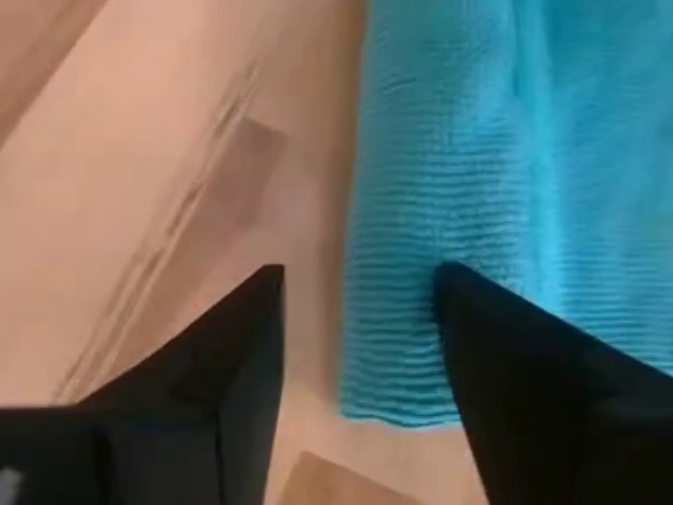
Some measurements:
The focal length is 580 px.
Q1. Find the gripper displacement, left-right and up-down in the camera view, that aligns it with the teal towel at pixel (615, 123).
A1. 67 mm to the right, 21 mm up

Q2. how far is the teal towel in front of gripper along the direction its pointing
A2. 46 mm

